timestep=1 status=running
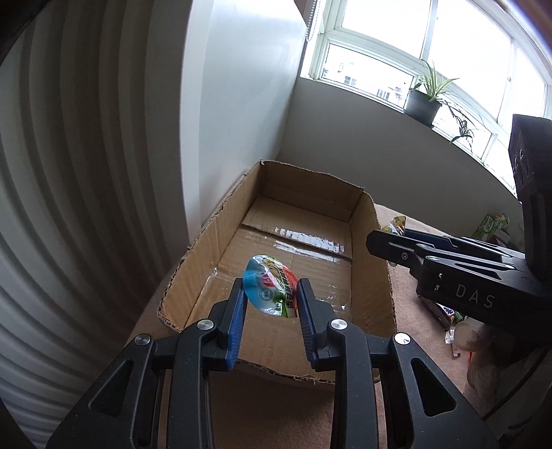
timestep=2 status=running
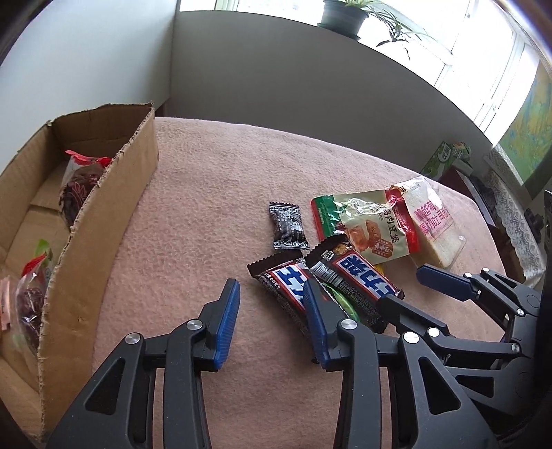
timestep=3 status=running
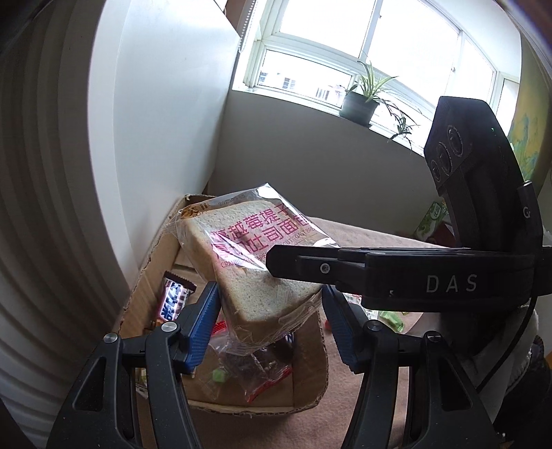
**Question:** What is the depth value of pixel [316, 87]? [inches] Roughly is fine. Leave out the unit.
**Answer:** 49

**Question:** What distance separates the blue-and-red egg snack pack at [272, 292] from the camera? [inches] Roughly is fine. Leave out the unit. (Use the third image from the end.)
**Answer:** 4

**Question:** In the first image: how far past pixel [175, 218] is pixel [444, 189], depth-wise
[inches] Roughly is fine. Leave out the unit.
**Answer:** 19

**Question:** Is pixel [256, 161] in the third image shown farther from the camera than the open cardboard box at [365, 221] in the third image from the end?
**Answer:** yep

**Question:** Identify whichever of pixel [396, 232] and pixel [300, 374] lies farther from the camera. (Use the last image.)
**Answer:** pixel [396, 232]

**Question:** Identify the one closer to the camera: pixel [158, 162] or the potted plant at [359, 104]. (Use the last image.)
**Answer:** pixel [158, 162]

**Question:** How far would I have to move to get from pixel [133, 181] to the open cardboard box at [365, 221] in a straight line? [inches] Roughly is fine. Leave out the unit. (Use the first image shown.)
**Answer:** 11

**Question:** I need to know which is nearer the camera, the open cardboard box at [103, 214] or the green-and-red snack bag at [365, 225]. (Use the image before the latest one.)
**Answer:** open cardboard box

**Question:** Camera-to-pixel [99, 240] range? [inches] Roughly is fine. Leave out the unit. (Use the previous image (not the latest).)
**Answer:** 4

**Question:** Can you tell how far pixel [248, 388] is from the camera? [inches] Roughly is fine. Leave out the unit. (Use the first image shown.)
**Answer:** 5

